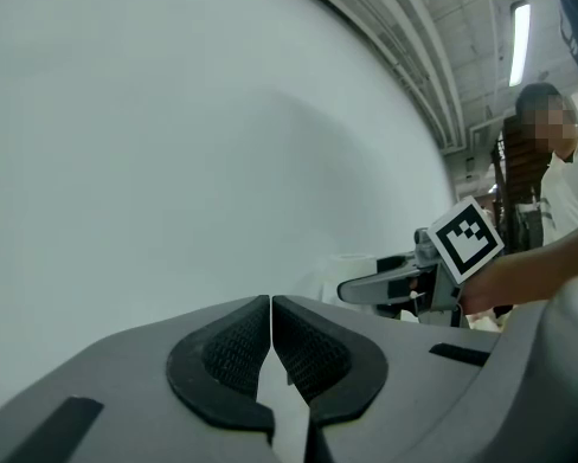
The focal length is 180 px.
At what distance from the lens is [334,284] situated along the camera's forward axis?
24.8 centimetres

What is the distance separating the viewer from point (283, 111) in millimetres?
259

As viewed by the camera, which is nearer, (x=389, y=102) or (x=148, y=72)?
(x=148, y=72)

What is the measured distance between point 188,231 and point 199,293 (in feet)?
0.21

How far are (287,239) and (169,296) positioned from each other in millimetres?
154

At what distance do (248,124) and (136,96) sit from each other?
14.6 cm

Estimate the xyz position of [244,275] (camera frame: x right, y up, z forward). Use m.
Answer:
(-0.049, -0.051, 0.198)

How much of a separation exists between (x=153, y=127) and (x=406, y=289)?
331 millimetres

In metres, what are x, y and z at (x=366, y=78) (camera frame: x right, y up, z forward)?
(0.373, 0.664, 0.610)

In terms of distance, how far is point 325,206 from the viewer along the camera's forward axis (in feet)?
0.98

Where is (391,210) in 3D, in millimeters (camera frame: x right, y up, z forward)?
(299, 56, 493)

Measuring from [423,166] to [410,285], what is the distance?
1.16 m

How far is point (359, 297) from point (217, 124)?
272 millimetres

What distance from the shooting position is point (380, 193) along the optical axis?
455 millimetres

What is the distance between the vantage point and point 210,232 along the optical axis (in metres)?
0.17

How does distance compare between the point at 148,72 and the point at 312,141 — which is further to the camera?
the point at 312,141

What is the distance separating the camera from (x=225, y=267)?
0.18 meters

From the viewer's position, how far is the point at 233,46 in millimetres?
203

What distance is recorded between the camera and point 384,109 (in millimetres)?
656

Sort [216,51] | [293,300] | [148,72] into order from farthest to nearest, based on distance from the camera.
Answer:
[216,51]
[148,72]
[293,300]

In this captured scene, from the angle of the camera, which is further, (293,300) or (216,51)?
(216,51)

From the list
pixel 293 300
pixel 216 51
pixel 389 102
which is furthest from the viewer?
pixel 389 102

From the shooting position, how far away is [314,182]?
28.6 centimetres
